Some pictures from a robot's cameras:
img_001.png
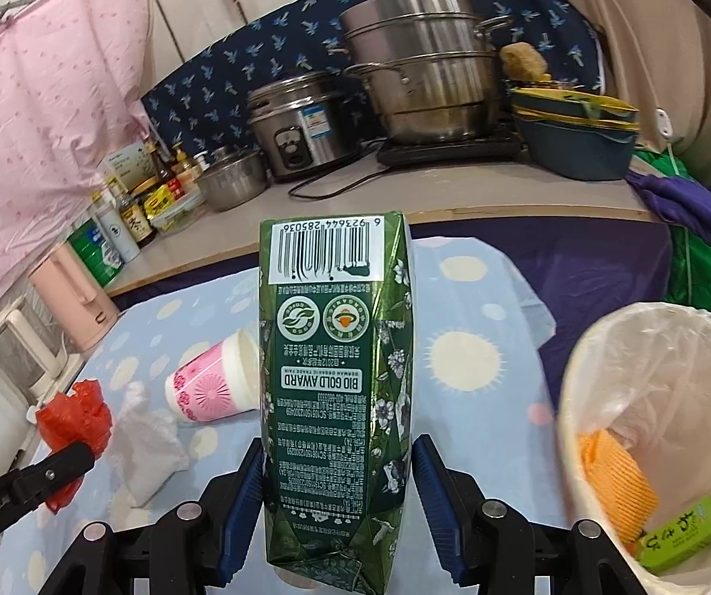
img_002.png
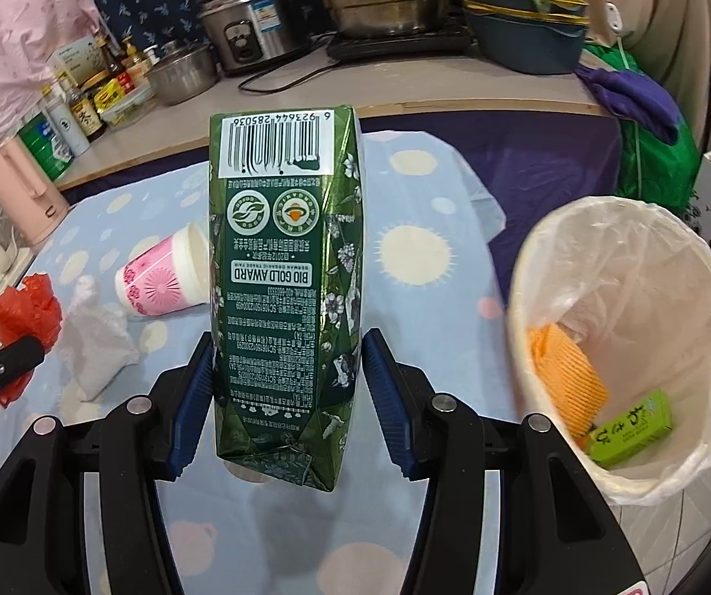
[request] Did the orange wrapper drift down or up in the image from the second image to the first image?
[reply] down
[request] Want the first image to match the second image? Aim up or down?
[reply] down
